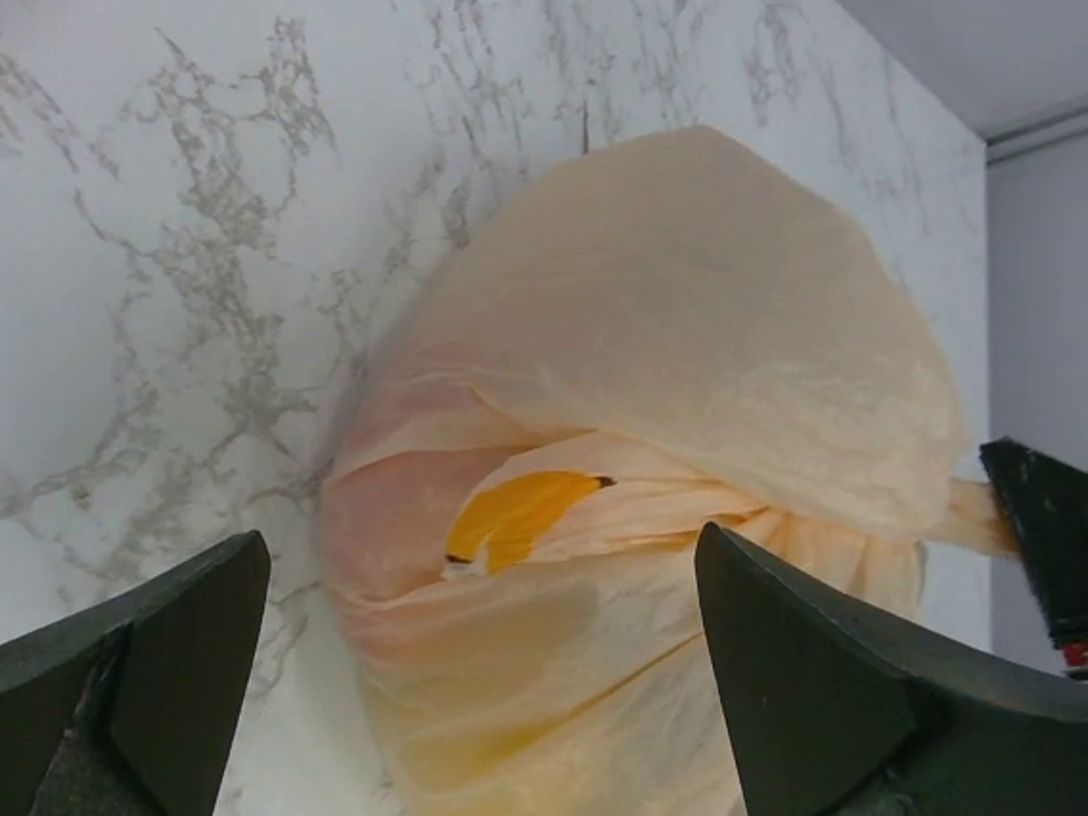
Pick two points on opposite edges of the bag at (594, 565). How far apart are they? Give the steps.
True span ≈ 23.4 cm
Edges: (403, 795), (865, 240)
Span in the image = √((865 − 403)² + (795 − 240)²) = 722 px
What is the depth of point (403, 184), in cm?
30.8
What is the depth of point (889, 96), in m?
0.59
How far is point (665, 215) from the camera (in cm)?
24.1
